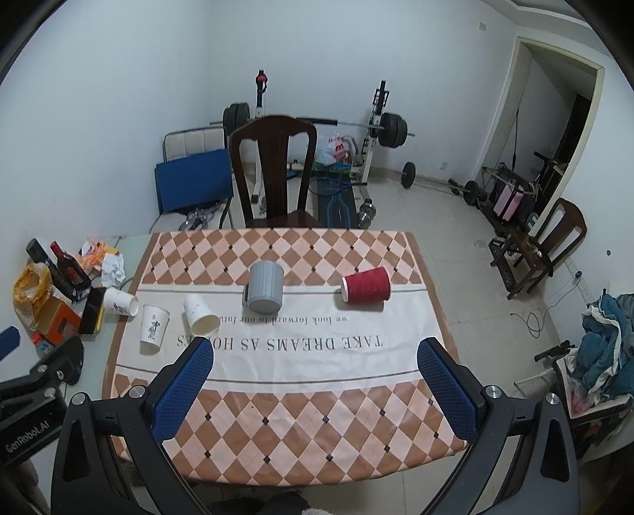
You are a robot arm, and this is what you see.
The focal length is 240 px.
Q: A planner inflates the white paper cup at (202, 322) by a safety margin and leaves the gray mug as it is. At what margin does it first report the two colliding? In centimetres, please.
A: 6 cm
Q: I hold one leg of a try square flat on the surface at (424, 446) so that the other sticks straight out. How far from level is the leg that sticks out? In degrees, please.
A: 90 deg
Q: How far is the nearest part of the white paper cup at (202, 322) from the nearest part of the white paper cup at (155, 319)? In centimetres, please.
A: 5 cm
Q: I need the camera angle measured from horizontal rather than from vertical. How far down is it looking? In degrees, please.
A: 47 deg
